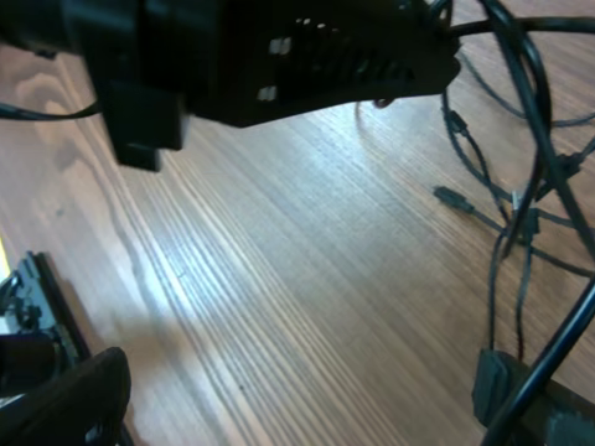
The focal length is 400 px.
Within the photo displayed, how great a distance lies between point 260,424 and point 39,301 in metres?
0.31

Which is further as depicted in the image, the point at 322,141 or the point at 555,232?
the point at 322,141

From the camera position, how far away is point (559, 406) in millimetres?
66

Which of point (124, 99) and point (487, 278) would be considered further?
point (487, 278)

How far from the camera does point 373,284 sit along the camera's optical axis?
32.6cm

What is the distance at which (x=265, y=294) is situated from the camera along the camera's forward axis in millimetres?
369

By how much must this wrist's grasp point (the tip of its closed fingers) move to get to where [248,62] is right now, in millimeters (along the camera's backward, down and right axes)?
(-18, -80, -16)

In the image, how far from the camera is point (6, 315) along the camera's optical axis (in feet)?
1.61

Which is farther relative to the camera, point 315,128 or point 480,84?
point 315,128

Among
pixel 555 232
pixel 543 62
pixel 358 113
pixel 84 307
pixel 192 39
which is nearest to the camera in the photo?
pixel 192 39

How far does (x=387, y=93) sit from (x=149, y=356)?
14.92 inches

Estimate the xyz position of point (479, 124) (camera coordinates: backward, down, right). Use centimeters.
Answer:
(-31.4, -7.8, 14.5)

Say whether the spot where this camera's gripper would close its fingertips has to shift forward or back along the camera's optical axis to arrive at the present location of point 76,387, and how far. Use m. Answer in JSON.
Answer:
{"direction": "back", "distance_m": 0.020}

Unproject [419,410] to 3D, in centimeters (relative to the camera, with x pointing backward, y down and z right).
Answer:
(-29.3, 13.9, 9.0)

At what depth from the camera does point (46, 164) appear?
560 mm

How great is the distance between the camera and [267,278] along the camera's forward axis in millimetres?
372

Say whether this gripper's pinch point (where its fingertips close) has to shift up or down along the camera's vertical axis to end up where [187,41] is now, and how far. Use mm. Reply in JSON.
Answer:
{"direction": "up", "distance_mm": 72}

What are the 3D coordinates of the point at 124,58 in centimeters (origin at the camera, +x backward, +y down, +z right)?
(-8.3, -3.4, -3.5)

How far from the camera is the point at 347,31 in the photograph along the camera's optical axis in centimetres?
11.2

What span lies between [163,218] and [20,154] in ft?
1.03

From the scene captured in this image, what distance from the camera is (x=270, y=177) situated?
0.39m

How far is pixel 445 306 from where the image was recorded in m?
0.30

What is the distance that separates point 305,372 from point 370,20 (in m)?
0.29

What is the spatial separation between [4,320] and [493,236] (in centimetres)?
55.2

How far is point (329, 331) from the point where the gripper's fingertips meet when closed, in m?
0.25

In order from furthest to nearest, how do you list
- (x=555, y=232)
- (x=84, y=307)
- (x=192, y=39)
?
(x=84, y=307) → (x=555, y=232) → (x=192, y=39)

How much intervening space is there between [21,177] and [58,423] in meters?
0.63
